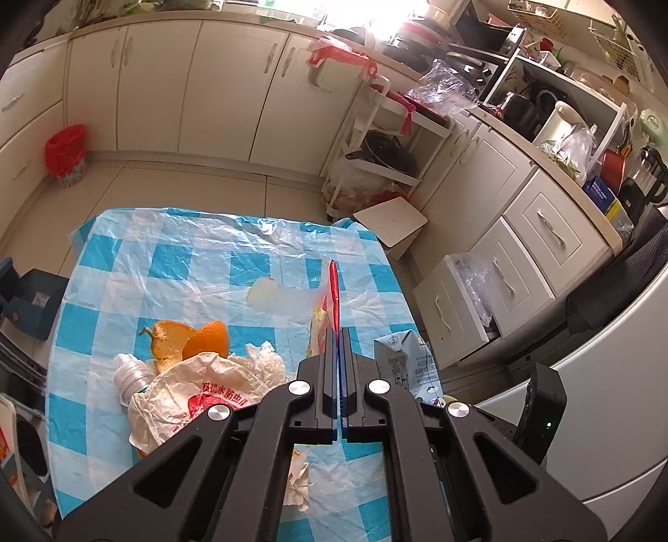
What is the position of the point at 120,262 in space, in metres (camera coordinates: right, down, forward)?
(-0.276, -0.012, 0.251)

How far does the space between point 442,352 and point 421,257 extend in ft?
1.433

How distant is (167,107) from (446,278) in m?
1.339

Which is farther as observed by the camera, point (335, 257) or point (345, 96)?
point (345, 96)

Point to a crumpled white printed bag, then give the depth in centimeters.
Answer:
(200, 396), 16.8 centimeters

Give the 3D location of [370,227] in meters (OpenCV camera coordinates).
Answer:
(0.124, -0.140, 0.811)

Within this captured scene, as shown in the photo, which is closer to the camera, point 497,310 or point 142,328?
point 142,328

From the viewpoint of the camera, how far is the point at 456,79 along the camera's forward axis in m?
0.690

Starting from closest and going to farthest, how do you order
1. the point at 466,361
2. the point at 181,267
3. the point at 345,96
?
1. the point at 181,267
2. the point at 466,361
3. the point at 345,96

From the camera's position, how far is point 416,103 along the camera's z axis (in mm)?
792

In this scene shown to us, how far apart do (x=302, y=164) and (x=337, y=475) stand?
4.082ft

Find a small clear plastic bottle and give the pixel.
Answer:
(131,371)

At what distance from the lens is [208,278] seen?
300mm

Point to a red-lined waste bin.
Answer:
(65,154)

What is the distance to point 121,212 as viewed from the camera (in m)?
0.288

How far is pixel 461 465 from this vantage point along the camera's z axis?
0.045 m

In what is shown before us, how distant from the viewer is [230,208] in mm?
1019

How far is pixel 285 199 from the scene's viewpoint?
1.177 metres

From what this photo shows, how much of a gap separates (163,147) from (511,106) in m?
1.604

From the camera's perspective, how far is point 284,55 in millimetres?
744
